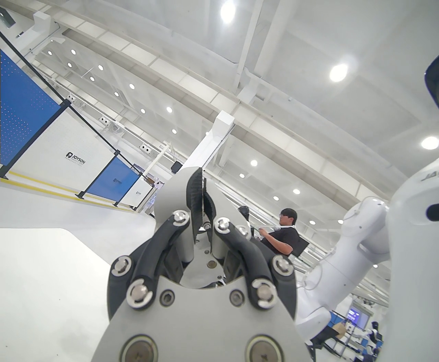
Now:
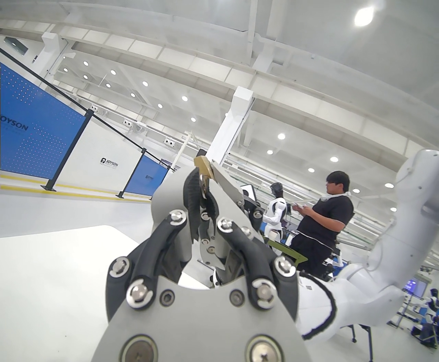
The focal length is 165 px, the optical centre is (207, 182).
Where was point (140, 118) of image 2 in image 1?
[120, 118]
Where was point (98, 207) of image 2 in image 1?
[53, 205]
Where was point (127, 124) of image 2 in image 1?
[103, 122]
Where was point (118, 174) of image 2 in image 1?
[83, 172]
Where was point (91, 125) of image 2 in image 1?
[64, 115]
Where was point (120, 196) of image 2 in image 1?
[80, 196]
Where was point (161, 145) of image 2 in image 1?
[136, 149]
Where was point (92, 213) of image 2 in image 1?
[44, 210]
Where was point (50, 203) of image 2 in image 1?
[1, 193]
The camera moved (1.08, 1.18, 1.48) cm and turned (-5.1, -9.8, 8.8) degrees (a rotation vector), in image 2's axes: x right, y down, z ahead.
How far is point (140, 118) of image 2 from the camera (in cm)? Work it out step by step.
Same point in image 1: (120, 118)
Lens distortion: small
With the camera's turn undone = (120, 118) rotated by (5.1, 9.8, -8.8) degrees = (142, 118)
Parallax in x = 142 - 140 = 2 px, too small to triangulate
Estimated depth: about 635.3 cm
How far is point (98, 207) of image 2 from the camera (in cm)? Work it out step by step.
Same point in image 1: (53, 205)
Lens distortion: too large to triangulate
Estimated depth: about 232.6 cm
